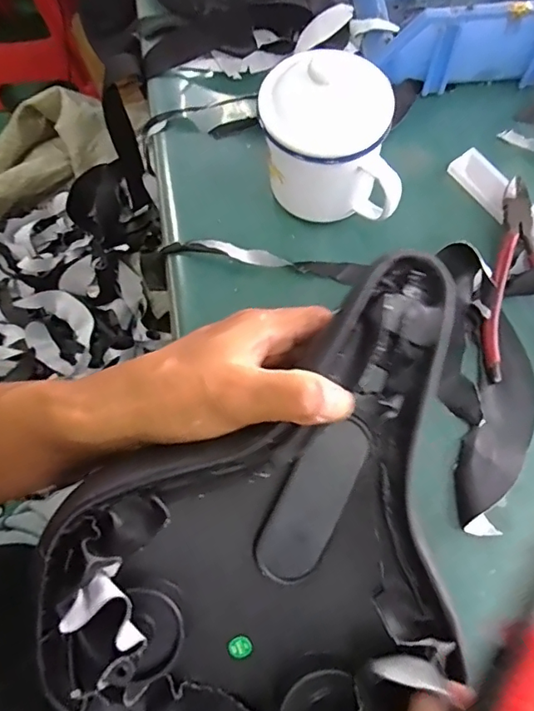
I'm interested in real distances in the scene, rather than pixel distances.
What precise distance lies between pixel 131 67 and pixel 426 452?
1.285ft

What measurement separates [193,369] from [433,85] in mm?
339

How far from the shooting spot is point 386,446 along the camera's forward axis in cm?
23.6

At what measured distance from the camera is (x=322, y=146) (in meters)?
0.30

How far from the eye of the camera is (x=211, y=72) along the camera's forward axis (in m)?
0.44

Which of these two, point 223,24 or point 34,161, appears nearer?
point 223,24

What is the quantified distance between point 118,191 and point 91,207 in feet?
0.19

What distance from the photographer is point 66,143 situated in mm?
793

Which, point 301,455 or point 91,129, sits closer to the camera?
point 301,455

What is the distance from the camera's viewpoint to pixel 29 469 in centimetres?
26.3

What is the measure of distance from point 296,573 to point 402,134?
1.095 ft

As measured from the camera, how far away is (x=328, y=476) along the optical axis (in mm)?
233

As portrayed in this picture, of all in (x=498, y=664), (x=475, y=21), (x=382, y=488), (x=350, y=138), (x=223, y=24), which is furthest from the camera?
(x=223, y=24)

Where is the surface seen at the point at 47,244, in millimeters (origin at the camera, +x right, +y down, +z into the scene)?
(-337, -178, 833)

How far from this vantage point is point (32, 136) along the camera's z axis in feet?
2.84

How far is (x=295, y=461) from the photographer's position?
233 mm

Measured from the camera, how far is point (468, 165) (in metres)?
0.38

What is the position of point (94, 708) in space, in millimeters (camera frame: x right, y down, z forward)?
(-72, 150, 248)

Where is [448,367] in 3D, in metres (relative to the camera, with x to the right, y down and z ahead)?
(0.119, 0.007, 0.327)

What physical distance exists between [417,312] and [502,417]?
131 mm

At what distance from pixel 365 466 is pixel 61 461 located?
140 mm

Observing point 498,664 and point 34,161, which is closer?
point 498,664

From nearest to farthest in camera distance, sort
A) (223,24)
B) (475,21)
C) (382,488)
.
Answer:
(382,488)
(475,21)
(223,24)
